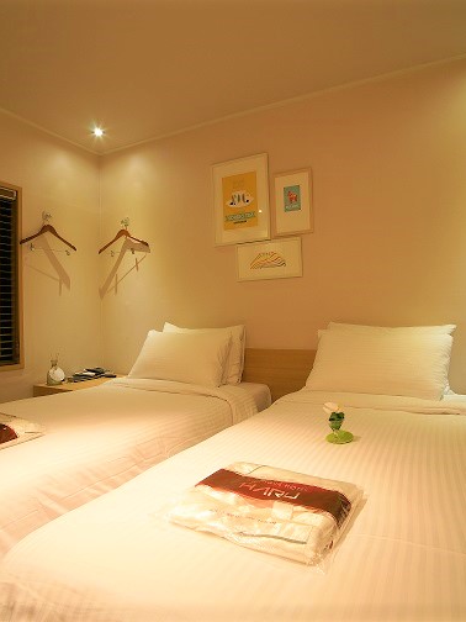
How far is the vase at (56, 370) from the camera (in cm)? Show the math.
Endpoints: (55, 357), (55, 385)
Actual size ~ 19.1 cm
Apparent size = 385 - 357 = 28 px
Focal length ~ 410 px
Depth = focal length * actual size / apparent size = 410 * 19.1 / 28 = 279.7 cm
